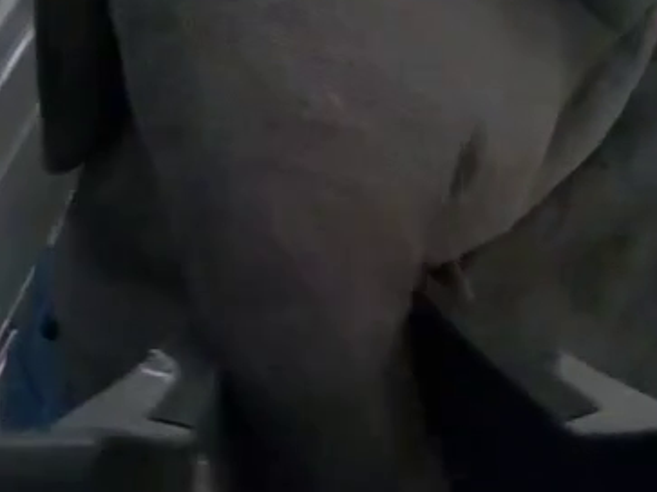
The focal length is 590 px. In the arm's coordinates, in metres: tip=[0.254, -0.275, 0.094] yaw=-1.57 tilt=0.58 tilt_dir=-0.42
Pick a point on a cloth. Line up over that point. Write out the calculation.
Cloth: pixel (315, 359)
Going straight down, the gripper lands at: (350, 305)
Error right in the picture: about -0.014 m
Error up in the picture: about -0.007 m
Picture right, in the arm's axes = (cos(yaw), sin(yaw)) = (cos(-1.57), sin(-1.57)) = (0.001, -1.000)
Picture up, in the arm's axes = (-sin(yaw), cos(yaw)) = (1.000, 0.001)
Move = error right * picture right + error up * picture up = -0.014 * (0.001, -1.000) + (-0.007) * (1.000, 0.001) = (-0.007, 0.014) m
Goal = tip + move = (0.254, -0.275) + (-0.007, 0.014) = (0.247, -0.261) m
Distance to move = sqrt((-0.007)^2 + 0.014^2) = 0.016 m
Lined up before the move (within 0.02 m)? 0.016 < 0.02, so yes
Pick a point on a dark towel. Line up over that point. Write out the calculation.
Dark towel: pixel (297, 158)
Going straight down, the gripper lands at: (350, 305)
Error right in the picture: about -0.018 m
Error up in the picture: about 0.020 m
Picture right, in the arm's axes = (cos(yaw), sin(yaw)) = (cos(-1.57), sin(-1.57)) = (0.001, -1.000)
Picture up, in the arm's axes = (-sin(yaw), cos(yaw)) = (1.000, 0.001)
Move = error right * picture right + error up * picture up = -0.018 * (0.001, -1.000) + 0.020 * (1.000, 0.001) = (0.020, 0.018) m
Goal = tip + move = (0.254, -0.275) + (0.020, 0.018) = (0.274, -0.257) m
Distance to move = sqrt(0.020^2 + 0.018^2) = 0.027 m
Lined up before the move (within 0.02 m)? 0.027 >= 0.02, so no
